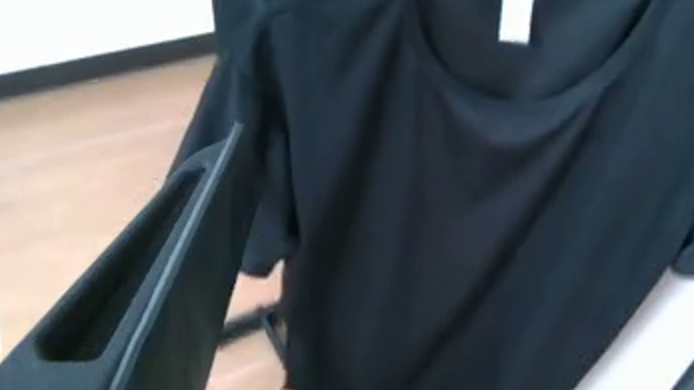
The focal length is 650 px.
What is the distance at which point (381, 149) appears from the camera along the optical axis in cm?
51.1

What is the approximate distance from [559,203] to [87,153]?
156.2 cm

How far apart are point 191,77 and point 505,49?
68.40 inches

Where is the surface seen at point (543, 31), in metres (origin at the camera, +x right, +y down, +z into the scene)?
(0.133, -0.112, 0.424)

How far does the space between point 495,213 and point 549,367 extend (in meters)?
0.188

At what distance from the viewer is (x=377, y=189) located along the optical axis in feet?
1.756

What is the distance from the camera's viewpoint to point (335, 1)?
43.2cm

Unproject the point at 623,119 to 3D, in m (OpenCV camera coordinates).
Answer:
(0.201, -0.055, 0.447)

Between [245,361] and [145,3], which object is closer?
[245,361]

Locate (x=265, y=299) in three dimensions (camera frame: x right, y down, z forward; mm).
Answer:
(-178, 234, 1506)

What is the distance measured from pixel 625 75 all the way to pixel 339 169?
22.4 centimetres

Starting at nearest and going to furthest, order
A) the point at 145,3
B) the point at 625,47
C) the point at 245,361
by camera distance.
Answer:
the point at 625,47, the point at 245,361, the point at 145,3

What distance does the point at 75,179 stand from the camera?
1.746m

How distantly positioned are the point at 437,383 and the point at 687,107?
40.4 centimetres

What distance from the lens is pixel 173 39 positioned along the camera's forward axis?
6.855 feet

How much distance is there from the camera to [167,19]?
204.6 centimetres

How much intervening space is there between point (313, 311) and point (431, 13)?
11.88 inches

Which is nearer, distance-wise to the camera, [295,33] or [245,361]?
[295,33]

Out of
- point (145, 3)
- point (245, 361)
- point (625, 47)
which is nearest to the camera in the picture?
point (625, 47)

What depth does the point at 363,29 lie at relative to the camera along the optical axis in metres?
0.445

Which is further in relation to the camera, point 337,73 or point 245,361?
point 245,361

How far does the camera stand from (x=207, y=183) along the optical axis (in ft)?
0.422

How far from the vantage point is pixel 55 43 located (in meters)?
1.934
